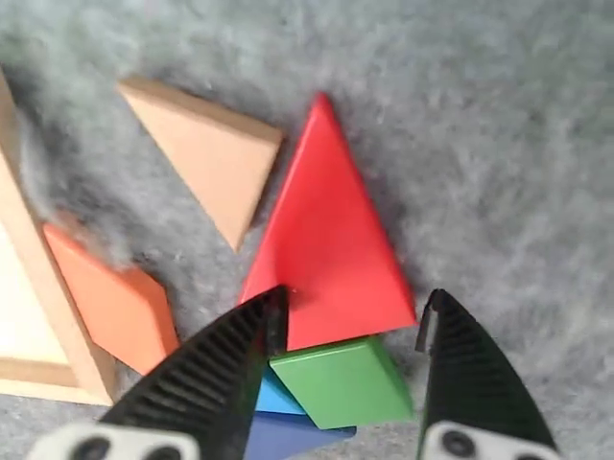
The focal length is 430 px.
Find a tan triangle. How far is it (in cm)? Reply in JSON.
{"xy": [223, 150], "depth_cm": 9.1}
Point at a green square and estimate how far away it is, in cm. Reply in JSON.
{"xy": [346, 383], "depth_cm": 13.6}
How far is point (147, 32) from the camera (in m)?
0.085
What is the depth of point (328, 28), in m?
0.081
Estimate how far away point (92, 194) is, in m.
0.111
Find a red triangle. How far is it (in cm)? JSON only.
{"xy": [324, 248], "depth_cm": 10.8}
